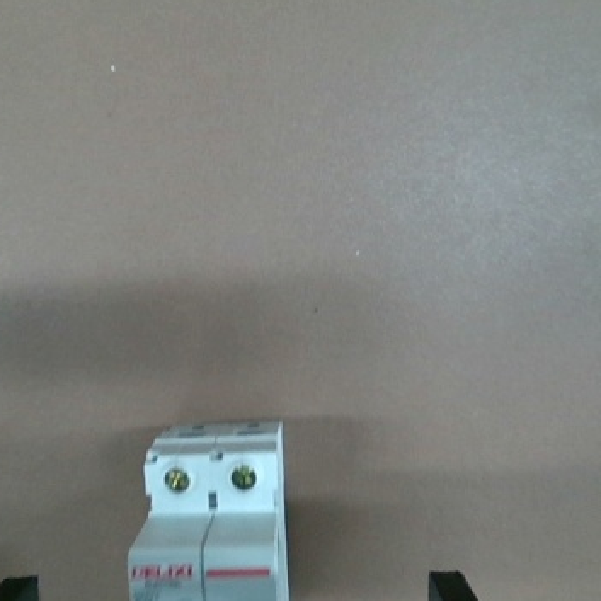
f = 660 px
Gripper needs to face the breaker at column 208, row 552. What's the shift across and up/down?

left: 0.6 cm, up: 0.9 cm

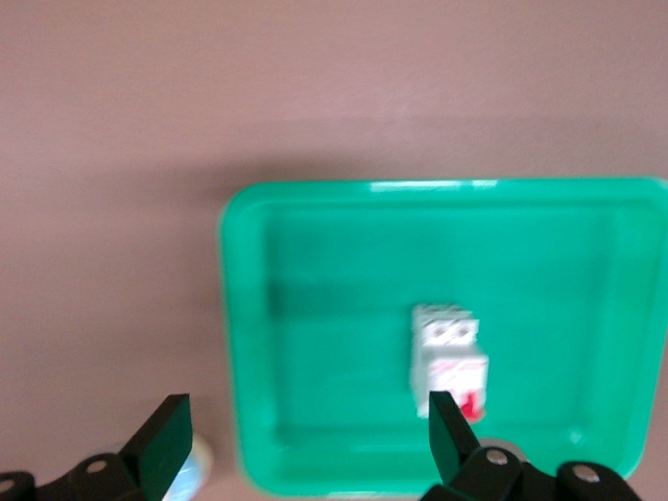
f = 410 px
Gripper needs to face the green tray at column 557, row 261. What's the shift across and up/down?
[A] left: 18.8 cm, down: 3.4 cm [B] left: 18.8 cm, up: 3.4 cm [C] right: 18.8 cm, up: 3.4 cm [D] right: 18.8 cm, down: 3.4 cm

C

